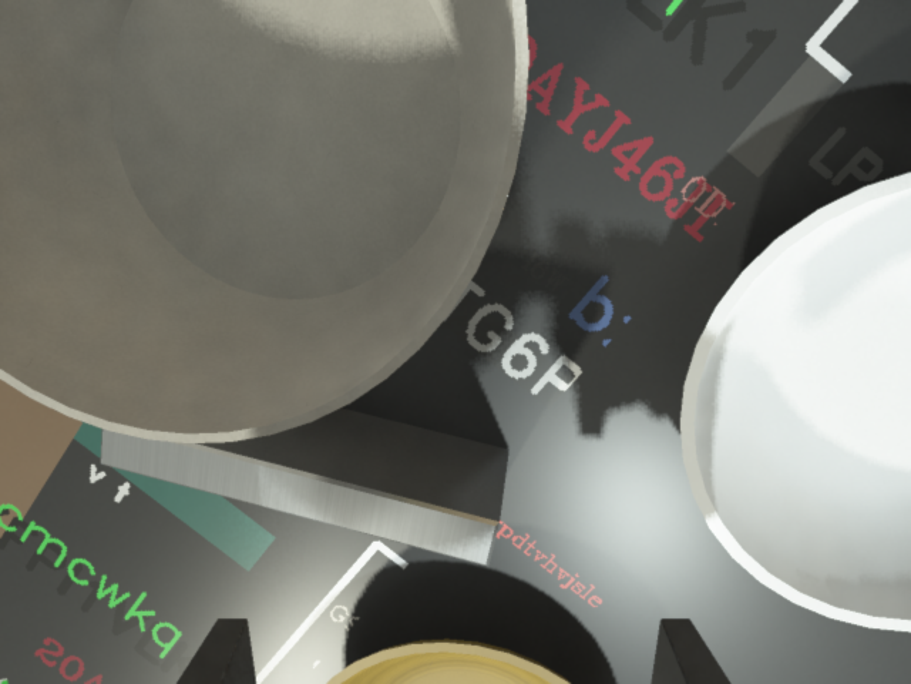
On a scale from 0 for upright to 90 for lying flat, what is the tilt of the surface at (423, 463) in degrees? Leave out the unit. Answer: 0
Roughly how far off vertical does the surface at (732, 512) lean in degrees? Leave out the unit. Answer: 30
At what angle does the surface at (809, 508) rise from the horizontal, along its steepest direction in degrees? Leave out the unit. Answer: 38
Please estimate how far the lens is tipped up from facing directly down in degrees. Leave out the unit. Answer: 16
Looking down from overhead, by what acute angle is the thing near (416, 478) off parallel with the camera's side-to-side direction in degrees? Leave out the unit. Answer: 12
